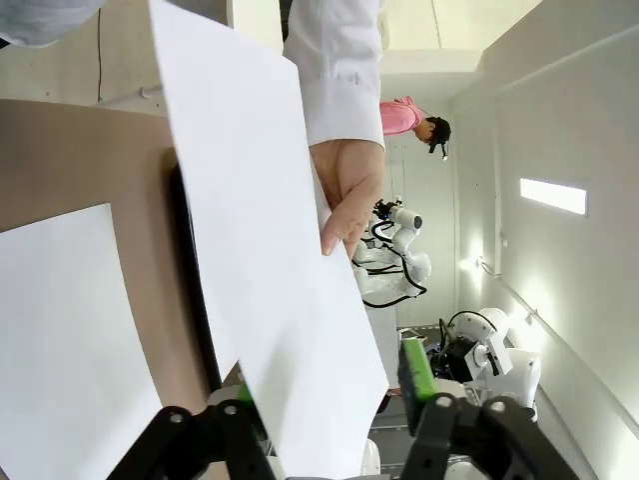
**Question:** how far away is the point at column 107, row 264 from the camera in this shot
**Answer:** 11.8 inches

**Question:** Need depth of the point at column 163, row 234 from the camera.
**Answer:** 16.1 inches

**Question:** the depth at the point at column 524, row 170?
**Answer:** 107.1 inches

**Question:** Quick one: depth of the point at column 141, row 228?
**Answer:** 14.2 inches

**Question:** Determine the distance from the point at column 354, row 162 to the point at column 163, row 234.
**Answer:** 9.9 inches

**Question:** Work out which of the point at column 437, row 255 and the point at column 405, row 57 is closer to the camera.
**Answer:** the point at column 405, row 57

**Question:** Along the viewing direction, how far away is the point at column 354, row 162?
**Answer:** 11.6 inches

